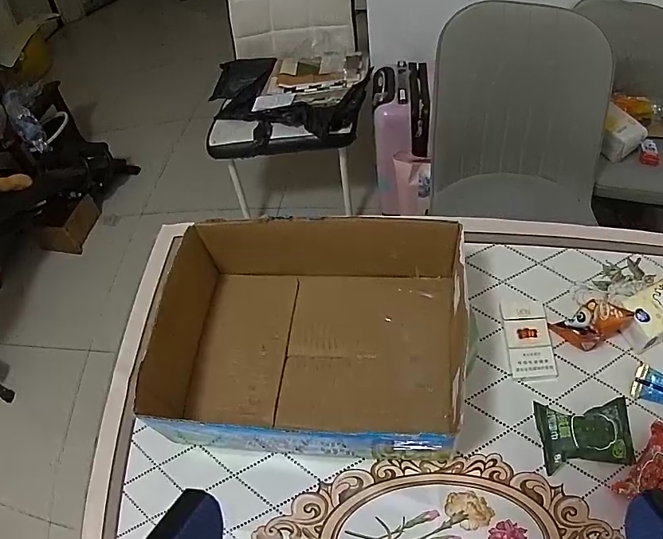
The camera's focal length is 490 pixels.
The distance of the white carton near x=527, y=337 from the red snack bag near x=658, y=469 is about 22.8 centimeters.
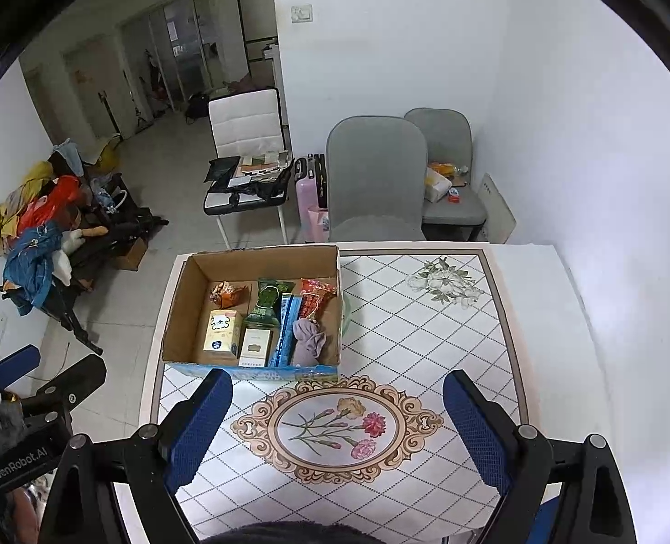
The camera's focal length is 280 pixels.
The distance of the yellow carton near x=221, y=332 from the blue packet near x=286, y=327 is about 13.5 centimeters.
